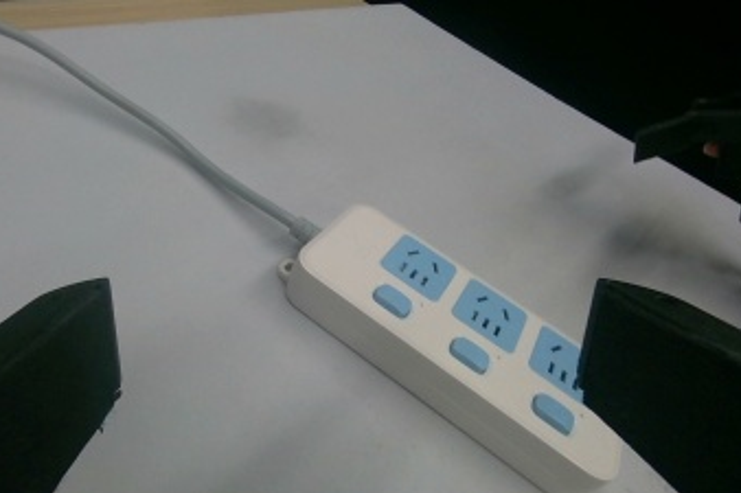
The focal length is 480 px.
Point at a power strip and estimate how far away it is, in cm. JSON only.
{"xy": [468, 349], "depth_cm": 21.1}
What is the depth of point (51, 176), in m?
0.257
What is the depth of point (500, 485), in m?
0.204
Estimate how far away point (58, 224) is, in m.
0.236
